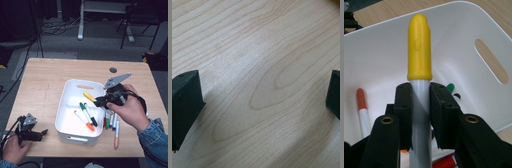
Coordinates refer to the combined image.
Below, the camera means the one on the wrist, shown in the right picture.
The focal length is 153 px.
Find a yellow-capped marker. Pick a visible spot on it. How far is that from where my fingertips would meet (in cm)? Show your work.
Where the fingertips would meet: pixel (418, 92), depth: about 11.2 cm
Yellow-capped marker: pixel (419, 49), depth: about 9.9 cm
Forward = object depth - fingertip depth = 9.9 - 11.2 = -1.3 cm
Right of the fingertips: about 0.0 cm
Down from the fingertips: about -2.9 cm
Straight-line distance = sqrt(forward^2 + right^2 + down^2) = sqrt((-1.3)^2 + 0.0^2 + (-2.9)^2) = 3.2 cm
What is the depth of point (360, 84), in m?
0.300
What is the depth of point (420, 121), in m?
0.091
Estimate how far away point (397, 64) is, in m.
0.299
